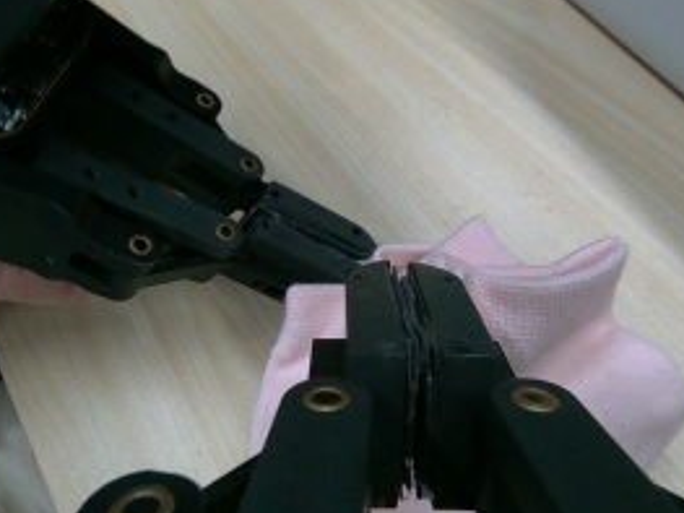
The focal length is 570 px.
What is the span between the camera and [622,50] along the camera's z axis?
211mm

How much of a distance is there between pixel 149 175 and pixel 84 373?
7.1cm

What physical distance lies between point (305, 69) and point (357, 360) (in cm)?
17.8

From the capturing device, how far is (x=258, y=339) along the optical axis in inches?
7.01

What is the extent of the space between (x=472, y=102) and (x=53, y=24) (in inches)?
5.42

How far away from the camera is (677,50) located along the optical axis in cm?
18.5

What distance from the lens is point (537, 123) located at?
201 millimetres

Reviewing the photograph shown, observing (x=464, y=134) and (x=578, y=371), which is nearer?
(x=578, y=371)

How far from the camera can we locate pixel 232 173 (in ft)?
0.500

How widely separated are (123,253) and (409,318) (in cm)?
7.1

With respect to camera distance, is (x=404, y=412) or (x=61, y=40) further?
(x=61, y=40)

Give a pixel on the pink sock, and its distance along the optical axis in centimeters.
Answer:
[552,316], 12.1 centimeters

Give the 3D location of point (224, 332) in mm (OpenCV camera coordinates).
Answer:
(-37, 24, 181)

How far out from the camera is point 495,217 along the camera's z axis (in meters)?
0.187

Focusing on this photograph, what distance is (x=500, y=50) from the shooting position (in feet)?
0.716

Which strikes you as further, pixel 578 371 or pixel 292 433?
pixel 578 371

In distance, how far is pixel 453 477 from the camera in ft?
0.252

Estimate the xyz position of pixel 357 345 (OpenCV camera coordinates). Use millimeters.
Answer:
(2, 12, 77)
